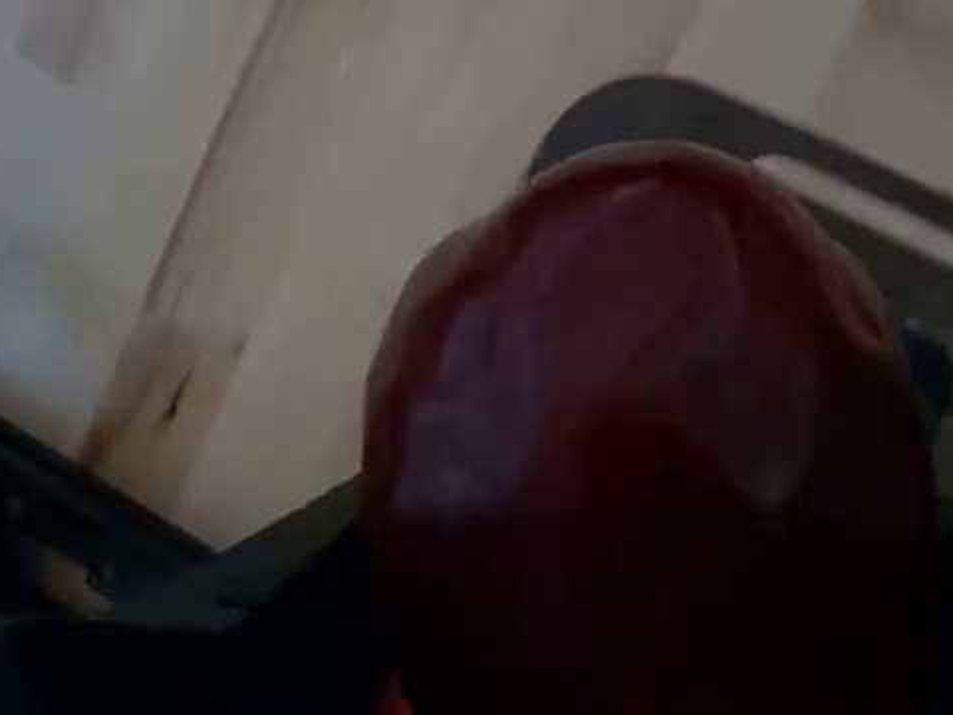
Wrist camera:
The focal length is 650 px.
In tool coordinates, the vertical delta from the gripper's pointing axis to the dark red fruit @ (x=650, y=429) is 1.1 inches up.
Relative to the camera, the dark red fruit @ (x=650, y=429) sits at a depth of 2.5 inches.
